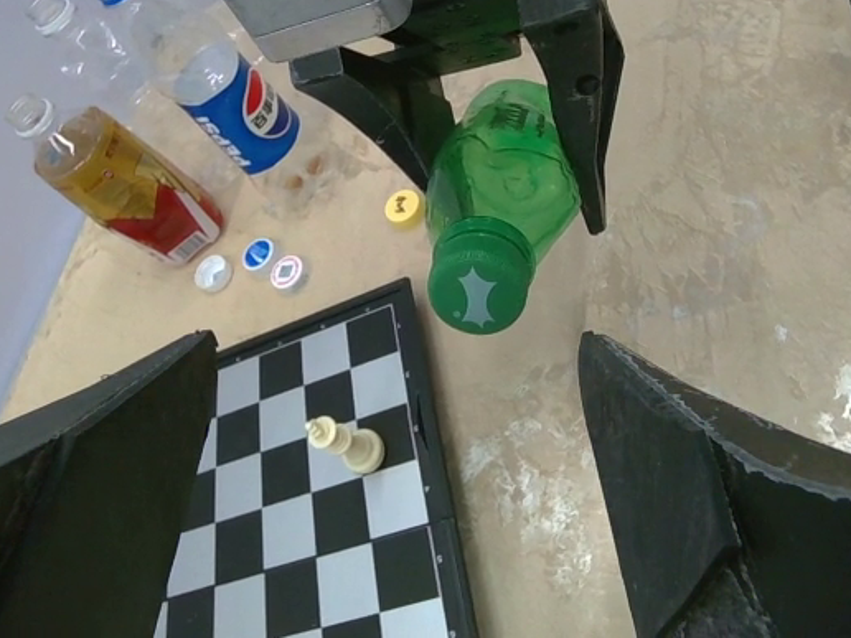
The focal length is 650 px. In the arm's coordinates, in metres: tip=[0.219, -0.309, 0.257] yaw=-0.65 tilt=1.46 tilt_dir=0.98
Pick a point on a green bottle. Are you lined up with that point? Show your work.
Green bottle: pixel (503, 192)
Spot straight below the gripper: (614, 534)
Error right in the picture ≈ 0.017 m (measured in the arm's xy plane; from this camera angle, the point appears left of the landing spot)
Error up in the picture ≈ 0.072 m
Picture right, in the arm's axes = (cos(yaw), sin(yaw)) = (cos(-0.65), sin(-0.65)) = (0.796, -0.605)
Picture up, in the arm's axes = (-sin(yaw), cos(yaw)) = (0.605, 0.796)
Move = error right × picture right + error up × picture up = 0.017 × (0.796, -0.605) + 0.072 × (0.605, 0.796) = (0.057, 0.047) m
Goal = tip + move = (0.219, -0.309) + (0.057, 0.047) = (0.276, -0.262) m
Distance to move = √(0.057² + 0.047²) = 0.074 m
Lined up (within 0.02 m)? 0.074 ≥ 0.02, so no
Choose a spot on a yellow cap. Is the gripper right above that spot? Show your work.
Yellow cap: pixel (404, 208)
Spot straight below the gripper: (614, 534)
Error right in the picture ≈ -0.115 m
Error up in the picture ≈ 0.233 m
Picture right, in the arm's axes = (cos(yaw), sin(yaw)) = (cos(-0.65), sin(-0.65)) = (0.796, -0.605)
Picture up, in the arm's axes = (-sin(yaw), cos(yaw)) = (0.605, 0.796)
Move = error right × picture right + error up × picture up = -0.115 × (0.796, -0.605) + 0.233 × (0.605, 0.796) = (0.049, 0.255) m
Goal = tip + move = (0.219, -0.309) + (0.049, 0.255) = (0.268, -0.054) m
Distance to move = √(0.049² + 0.255²) = 0.260 m
Lined up (within 0.02 m)? 0.260 ≥ 0.02, so no
